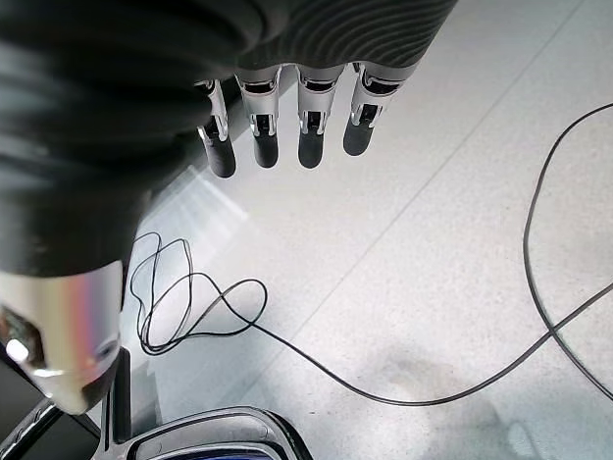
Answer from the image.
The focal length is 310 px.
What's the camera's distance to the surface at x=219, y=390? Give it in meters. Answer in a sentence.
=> The estimated depth of the surface at x=219, y=390 from the camera is 0.578 m.
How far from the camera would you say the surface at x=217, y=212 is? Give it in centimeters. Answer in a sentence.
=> From the lens, the surface at x=217, y=212 is about 99.9 cm away.
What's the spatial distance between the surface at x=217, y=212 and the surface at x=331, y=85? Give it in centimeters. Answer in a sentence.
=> The 3D distance between the surface at x=217, y=212 and the surface at x=331, y=85 comes to 90.9 cm.
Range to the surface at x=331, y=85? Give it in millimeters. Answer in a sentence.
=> The estimated depth of the surface at x=331, y=85 from the camera is 143 mm.
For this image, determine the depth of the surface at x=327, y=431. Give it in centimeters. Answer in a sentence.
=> The depth of the surface at x=327, y=431 is 45.0 cm.
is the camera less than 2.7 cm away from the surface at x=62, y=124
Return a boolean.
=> False
